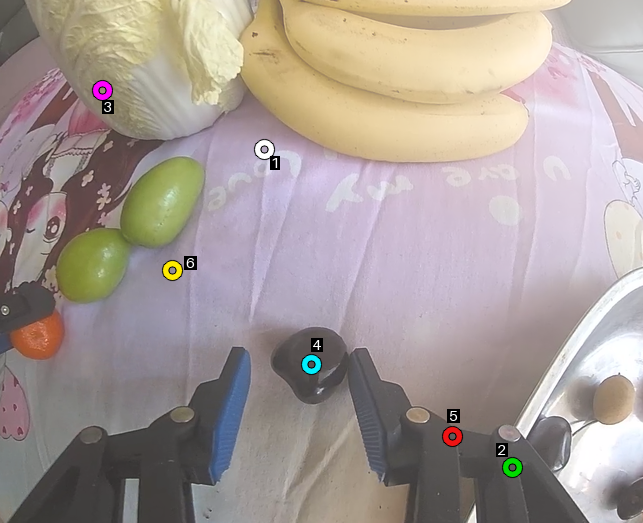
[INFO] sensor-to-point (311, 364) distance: 4.5 in
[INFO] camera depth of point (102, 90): 4.4 in
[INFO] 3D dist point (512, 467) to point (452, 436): 0.8 in
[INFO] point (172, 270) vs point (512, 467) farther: point (172, 270)
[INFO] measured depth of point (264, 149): 6.6 in
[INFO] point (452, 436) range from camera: 2.7 in
